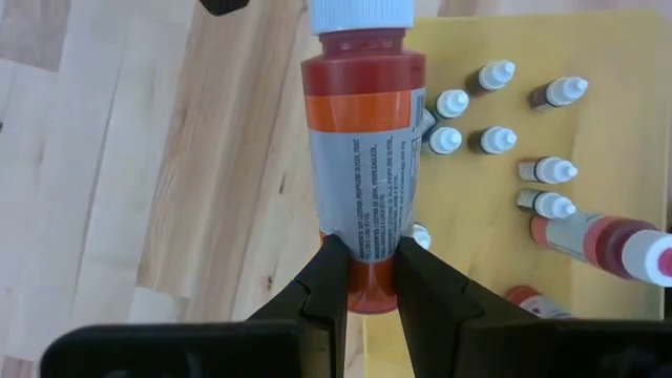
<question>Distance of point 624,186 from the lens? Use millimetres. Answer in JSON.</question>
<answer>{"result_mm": 267}</answer>
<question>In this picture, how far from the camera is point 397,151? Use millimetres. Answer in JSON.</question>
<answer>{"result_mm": 89}</answer>
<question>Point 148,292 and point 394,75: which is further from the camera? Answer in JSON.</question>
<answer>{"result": "point 148,292"}</answer>
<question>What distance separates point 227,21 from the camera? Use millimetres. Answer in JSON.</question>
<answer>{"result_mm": 251}</answer>
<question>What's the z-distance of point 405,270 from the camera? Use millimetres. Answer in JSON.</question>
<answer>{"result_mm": 87}</answer>
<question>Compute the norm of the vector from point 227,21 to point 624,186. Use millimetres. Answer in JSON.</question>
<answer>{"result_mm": 332}</answer>
